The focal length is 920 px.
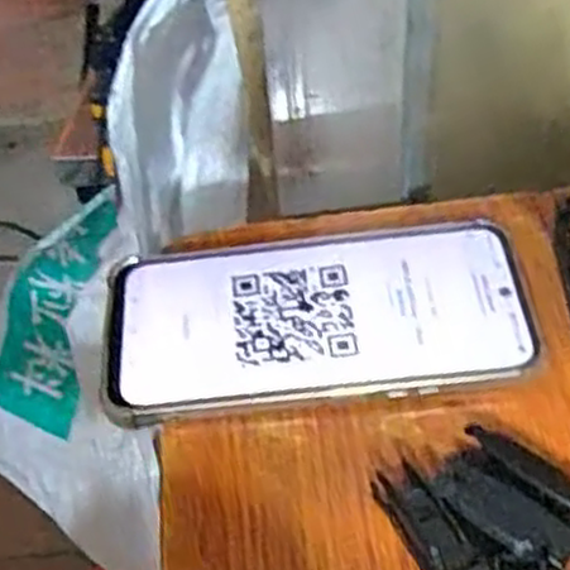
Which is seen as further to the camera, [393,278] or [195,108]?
[195,108]

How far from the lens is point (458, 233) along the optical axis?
1.257ft

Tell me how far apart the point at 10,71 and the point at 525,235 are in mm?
1346

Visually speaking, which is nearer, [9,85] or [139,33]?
[139,33]

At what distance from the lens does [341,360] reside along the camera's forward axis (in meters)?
0.35

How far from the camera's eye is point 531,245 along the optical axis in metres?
0.40

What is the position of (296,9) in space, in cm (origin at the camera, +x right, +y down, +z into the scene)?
(0.4, -10.7, 36.0)

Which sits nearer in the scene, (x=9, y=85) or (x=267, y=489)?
(x=267, y=489)

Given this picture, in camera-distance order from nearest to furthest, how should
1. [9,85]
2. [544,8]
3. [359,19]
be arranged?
[359,19] → [544,8] → [9,85]

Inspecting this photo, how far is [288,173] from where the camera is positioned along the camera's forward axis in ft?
1.38

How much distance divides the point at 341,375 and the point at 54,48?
1.36 meters

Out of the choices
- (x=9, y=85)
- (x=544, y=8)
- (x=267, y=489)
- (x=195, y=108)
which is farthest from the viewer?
(x=9, y=85)

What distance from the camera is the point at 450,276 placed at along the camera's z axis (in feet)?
1.21

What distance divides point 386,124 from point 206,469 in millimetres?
171

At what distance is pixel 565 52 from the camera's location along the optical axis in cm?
58.4

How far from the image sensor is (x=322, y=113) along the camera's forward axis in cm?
39.7

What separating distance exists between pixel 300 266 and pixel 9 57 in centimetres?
135.2

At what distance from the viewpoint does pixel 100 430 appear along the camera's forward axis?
2.187 ft

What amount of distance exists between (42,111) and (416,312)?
120.9 cm

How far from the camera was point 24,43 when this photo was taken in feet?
5.21

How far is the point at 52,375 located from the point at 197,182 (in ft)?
0.78

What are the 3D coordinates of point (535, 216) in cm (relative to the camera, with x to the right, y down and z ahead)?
(11.0, -3.0, 40.8)

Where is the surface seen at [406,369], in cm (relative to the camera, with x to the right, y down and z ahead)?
(4.6, 3.2, 34.4)
